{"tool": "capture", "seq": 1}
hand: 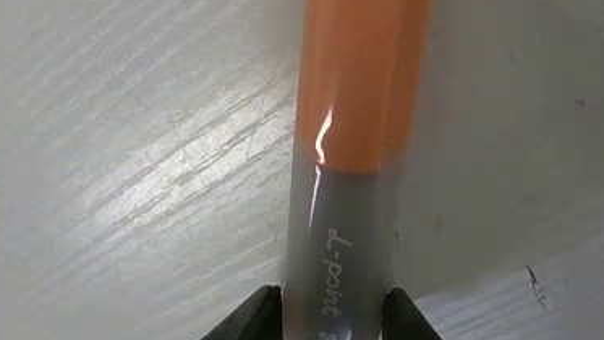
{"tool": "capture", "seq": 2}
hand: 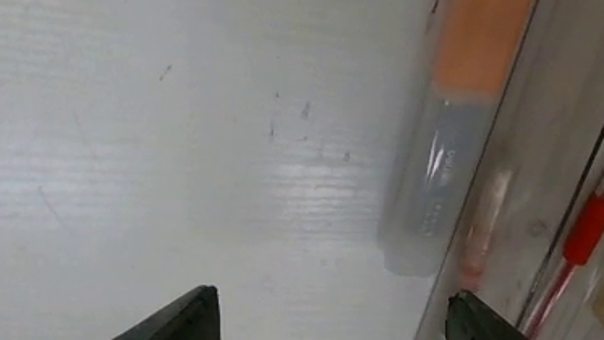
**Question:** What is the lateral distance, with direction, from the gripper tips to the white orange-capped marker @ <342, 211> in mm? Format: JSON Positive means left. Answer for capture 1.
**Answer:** {"left_mm": -3}

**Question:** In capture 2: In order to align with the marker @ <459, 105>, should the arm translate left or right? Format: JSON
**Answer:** {"answer": "right"}

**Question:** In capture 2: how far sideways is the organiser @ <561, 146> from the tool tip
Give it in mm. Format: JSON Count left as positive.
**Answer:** {"left_mm": -83}

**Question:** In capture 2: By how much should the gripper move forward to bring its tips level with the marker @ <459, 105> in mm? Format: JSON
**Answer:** {"answer_mm": 92}

